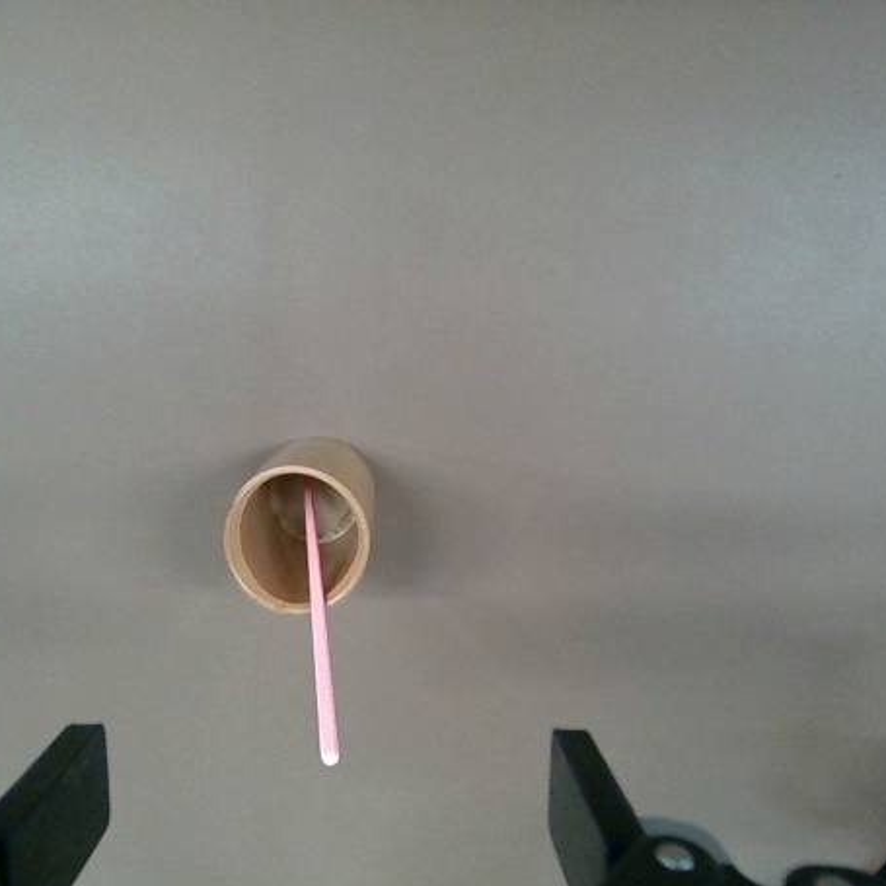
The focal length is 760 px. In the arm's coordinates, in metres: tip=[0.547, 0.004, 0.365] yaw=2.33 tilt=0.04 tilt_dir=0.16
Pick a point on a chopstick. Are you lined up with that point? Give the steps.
Chopstick: pixel (320, 653)
Spot straight below the gripper: (376, 487)
Offset right in the picture ≈ -0.025 m
Offset up in the picture ≈ -0.060 m
Picture right, in the arm's axes = (cos(yaw), sin(yaw)) = (cos(2.33), sin(2.33)) = (-0.688, 0.725)
Picture up, in the arm's axes = (-sin(yaw), cos(yaw)) = (-0.725, -0.688)
Move = offset right · picture right + offset up · picture up = -0.025 · (-0.688, 0.725) + (-0.060) · (-0.725, -0.688) = (0.061, 0.023) m
Goal = tip + move = (0.547, 0.004) + (0.061, 0.023) = (0.608, 0.027) m
Distance to move = √(0.061² + 0.023²) = 0.065 m
Lined up (within 0.02 m)? 0.065 ≥ 0.02, so no
